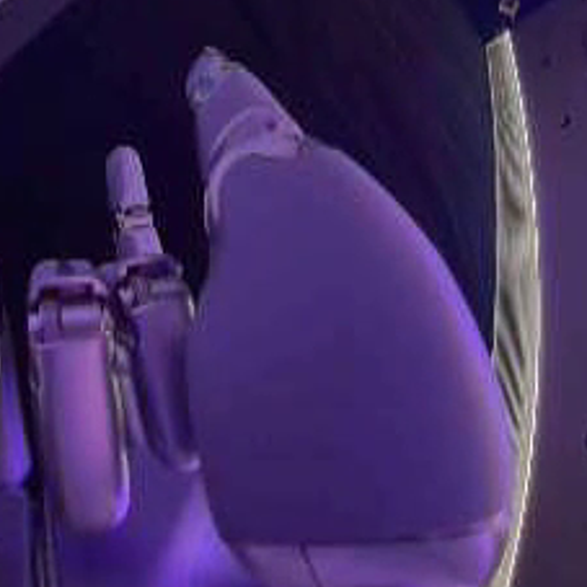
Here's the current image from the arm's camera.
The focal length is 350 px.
[INFO] range to the surface at (510, 42): 191 centimetres
[INFO] the surface at (528, 120) z-depth: 168 centimetres
[INFO] Euclidean distance the surface at (415, 135) to the surface at (528, 120): 107 centimetres
[INFO] more distant of the surface at (342, 60) / the surface at (415, 135): the surface at (415, 135)
